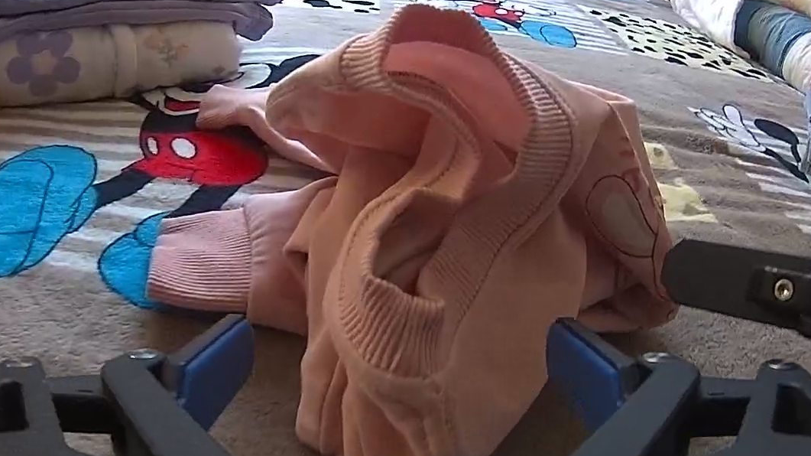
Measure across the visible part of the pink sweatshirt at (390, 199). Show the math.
Real span ≈ 13.5 cm
Endpoints: (294, 73), (538, 391)
Span in pixels = √((538 − 294)² + (391 − 73)²) = 401 px
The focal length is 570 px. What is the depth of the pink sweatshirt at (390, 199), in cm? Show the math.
Distance from the camera = focal length × real span / span in pixels = 570 × 13.5 / 401 = 19.2 cm
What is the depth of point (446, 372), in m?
0.150
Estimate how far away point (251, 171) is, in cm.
32.4
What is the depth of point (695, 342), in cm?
24.9
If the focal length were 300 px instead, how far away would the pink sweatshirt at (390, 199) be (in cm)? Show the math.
Distance from the camera = focal length × real span / span in pixels = 300 × 13.5 / 401 = 10.1 cm
